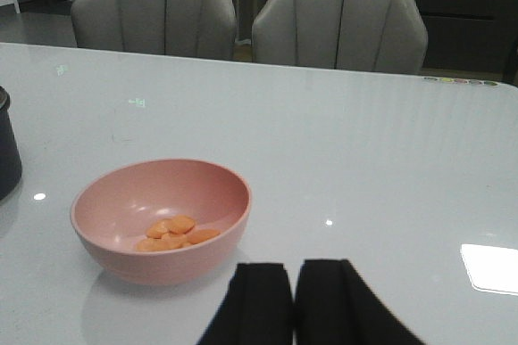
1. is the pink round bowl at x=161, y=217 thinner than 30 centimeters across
Yes
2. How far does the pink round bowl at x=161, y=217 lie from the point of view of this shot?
About 39.2 centimeters
